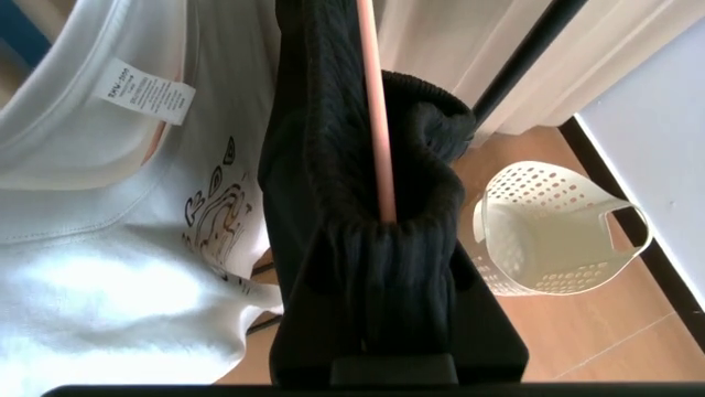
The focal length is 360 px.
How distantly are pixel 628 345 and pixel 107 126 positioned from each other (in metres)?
1.590

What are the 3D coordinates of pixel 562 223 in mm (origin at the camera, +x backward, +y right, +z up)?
(-1143, 682, -79)

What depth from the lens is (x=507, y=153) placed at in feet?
4.569

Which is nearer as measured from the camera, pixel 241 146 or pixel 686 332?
pixel 241 146

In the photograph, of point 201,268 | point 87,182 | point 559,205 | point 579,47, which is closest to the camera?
point 87,182

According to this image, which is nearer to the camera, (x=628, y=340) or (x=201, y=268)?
(x=201, y=268)

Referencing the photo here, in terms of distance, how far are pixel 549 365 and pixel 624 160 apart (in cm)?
75.4

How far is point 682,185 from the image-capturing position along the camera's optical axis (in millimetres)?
1120

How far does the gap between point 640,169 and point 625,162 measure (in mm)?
56

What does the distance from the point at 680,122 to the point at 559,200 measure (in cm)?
40.7

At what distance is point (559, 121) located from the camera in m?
1.415

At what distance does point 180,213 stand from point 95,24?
158 mm

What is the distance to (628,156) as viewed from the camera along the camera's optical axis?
1244 millimetres

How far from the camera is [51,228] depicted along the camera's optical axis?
16.0 cm

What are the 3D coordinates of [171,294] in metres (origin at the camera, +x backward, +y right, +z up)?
(-0.276, -0.135, -0.074)

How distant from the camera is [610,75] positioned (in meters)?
1.114

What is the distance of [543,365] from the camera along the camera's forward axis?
1.172 meters

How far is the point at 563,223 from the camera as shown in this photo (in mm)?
1139

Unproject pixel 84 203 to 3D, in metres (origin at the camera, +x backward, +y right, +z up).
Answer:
(-0.177, -0.129, -0.003)

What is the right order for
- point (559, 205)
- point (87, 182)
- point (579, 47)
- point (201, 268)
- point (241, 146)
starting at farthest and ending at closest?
point (559, 205) > point (579, 47) > point (241, 146) > point (201, 268) > point (87, 182)

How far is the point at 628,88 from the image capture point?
1.174m

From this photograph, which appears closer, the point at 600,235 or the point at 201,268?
the point at 201,268

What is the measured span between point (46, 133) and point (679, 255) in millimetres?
1637
